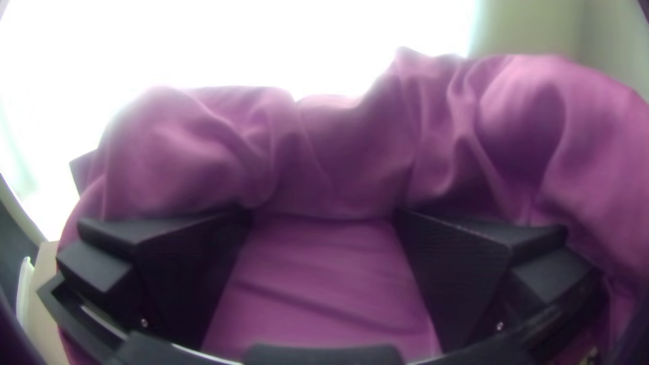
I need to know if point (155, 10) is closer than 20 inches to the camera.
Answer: Yes.
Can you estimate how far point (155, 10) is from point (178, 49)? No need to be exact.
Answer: ~4 inches.
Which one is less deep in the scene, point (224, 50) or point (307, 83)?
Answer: Point (224, 50).
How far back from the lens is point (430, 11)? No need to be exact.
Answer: ~14 inches.
